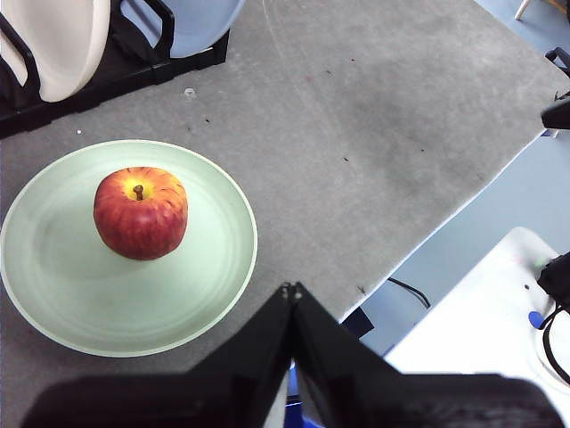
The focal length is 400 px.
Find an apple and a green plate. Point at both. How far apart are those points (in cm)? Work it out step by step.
Apple: at (141, 202), depth ≈ 30.2 cm
Green plate: at (100, 302), depth ≈ 32.0 cm
Offset across the image ≈ 8.7 cm
Depth offset = 32.0 - 30.2 = 1.8 cm
Straight-line distance = √(offset across the image² + depth offset²) = √(8.7² + 1.8²) = 8.9 cm
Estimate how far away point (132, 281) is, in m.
0.335
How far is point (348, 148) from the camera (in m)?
0.488
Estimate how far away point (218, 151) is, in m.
0.434
